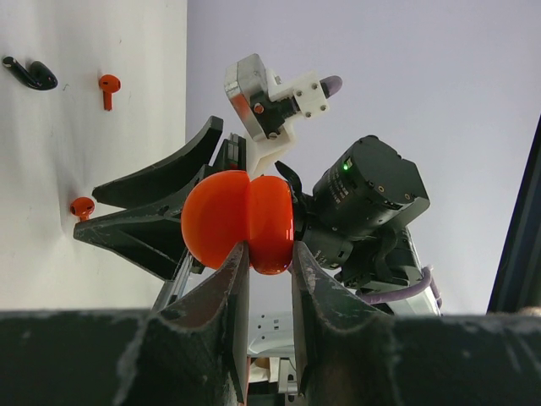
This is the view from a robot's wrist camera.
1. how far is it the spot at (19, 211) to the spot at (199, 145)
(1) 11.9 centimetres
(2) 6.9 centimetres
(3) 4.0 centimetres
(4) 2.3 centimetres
1
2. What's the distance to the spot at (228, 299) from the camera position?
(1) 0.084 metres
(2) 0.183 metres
1
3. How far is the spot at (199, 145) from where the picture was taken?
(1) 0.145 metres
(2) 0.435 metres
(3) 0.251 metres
3
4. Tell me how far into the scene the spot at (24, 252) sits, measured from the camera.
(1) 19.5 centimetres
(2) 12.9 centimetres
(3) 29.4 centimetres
1
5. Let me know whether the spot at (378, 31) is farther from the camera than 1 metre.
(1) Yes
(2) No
2
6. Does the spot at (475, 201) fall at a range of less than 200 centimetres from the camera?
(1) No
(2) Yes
2
